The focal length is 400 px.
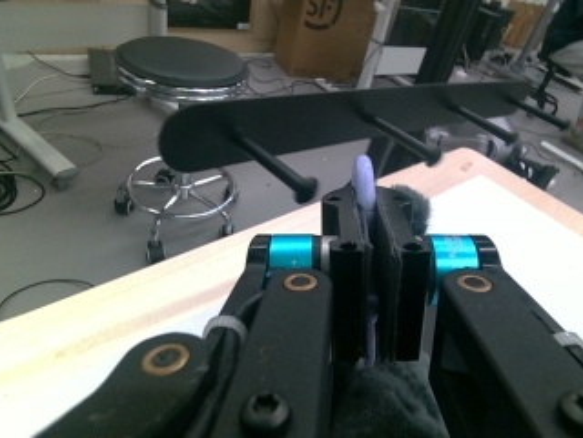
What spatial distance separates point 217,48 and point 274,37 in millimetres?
1723

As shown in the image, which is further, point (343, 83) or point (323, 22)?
point (343, 83)

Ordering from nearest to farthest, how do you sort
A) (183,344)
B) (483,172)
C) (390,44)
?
(183,344) → (483,172) → (390,44)

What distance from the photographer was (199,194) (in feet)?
4.564

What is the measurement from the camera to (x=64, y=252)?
1.121m

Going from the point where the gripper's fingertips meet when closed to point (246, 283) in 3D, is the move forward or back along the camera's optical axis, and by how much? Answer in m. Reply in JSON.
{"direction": "back", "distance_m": 0.027}

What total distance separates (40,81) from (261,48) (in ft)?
4.366

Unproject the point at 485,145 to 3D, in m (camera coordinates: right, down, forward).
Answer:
(0.894, -0.340, 1.741)

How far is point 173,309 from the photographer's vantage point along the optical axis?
0.310 meters

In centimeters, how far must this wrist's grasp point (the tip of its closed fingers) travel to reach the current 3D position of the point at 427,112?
11.5

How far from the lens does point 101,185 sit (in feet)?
4.456

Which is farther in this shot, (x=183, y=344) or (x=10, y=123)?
(x=10, y=123)

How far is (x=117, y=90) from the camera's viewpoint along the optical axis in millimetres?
1854

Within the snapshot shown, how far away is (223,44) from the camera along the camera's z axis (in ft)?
8.259

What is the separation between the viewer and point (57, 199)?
50.14 inches

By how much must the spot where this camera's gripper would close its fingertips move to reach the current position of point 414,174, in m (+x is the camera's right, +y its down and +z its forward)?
(0.154, -0.070, 0.432)

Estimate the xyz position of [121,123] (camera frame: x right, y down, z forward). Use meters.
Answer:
(-0.687, -0.389, 1.676)

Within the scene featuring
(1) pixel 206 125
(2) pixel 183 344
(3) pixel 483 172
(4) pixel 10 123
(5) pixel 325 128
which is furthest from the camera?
(4) pixel 10 123

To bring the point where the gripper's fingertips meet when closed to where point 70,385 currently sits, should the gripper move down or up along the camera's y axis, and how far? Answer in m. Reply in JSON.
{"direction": "down", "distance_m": 0.091}

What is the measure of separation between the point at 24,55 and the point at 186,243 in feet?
4.783

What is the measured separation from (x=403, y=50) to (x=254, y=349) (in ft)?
7.661

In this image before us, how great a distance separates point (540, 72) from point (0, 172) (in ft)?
13.661

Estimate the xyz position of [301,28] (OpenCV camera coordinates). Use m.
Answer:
(0.064, -1.109, 2.302)

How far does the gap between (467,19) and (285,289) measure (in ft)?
4.301

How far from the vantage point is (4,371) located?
0.836 feet

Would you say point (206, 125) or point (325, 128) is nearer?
point (206, 125)

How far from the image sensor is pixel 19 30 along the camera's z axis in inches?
52.95
